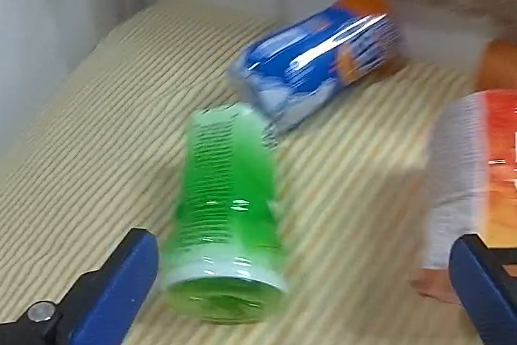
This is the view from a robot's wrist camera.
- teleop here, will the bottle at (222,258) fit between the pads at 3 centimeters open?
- nope
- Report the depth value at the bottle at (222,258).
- 16.3 centimeters
